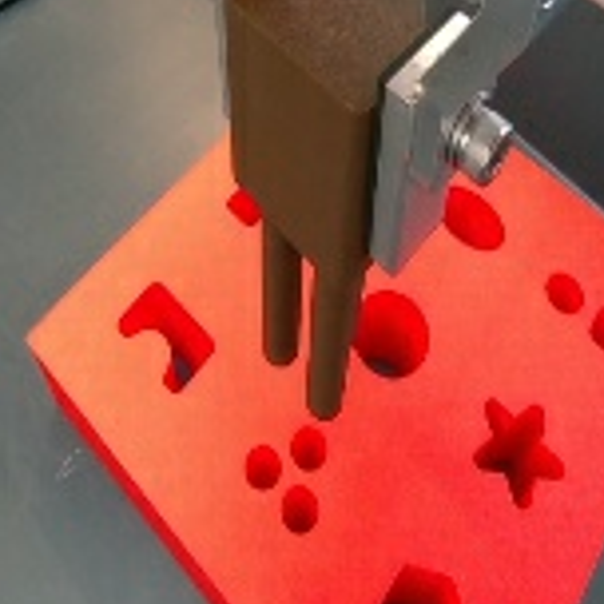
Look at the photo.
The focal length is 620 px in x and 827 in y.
What's the straight distance from the surface at (391, 200) over to the surface at (21, 145)?
A) 20.4 centimetres
B) 12.3 centimetres
C) 33.8 centimetres
C)
For the surface at (13, 93) and the surface at (93, 347), which is farther from the camera?
A) the surface at (13, 93)
B) the surface at (93, 347)
A)
Seen from the camera, which is farther off, the surface at (379, 300) or the surface at (21, 145)?
A) the surface at (21, 145)
B) the surface at (379, 300)
A)
